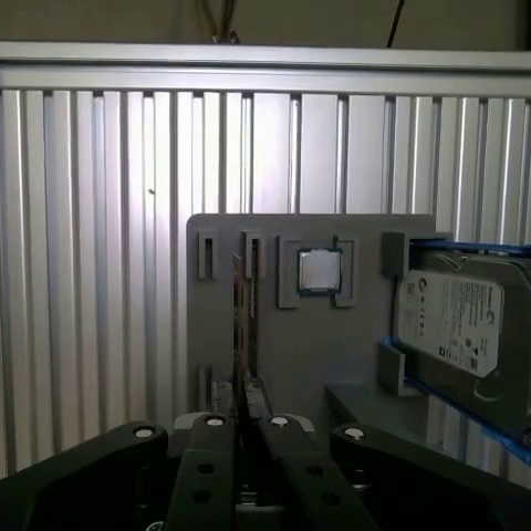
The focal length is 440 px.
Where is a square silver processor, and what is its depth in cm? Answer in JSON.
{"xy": [320, 264], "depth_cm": 34.5}
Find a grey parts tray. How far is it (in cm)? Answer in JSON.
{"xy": [322, 325], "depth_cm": 36.1}
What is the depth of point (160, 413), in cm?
36.9
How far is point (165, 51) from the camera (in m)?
0.342
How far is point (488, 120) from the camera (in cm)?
36.0
